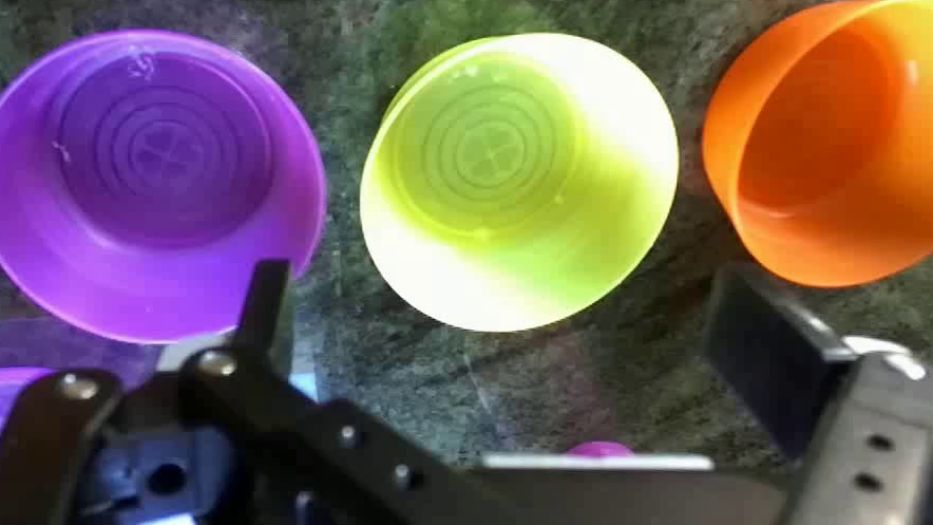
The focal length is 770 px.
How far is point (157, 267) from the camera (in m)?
0.324
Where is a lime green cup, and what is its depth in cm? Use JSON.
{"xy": [522, 160], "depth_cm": 32.9}
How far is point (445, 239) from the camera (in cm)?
33.9
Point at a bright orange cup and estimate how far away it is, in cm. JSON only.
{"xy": [865, 110], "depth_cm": 33.8}
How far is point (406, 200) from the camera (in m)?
0.331
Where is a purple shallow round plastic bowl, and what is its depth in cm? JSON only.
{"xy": [148, 165], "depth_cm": 31.1}
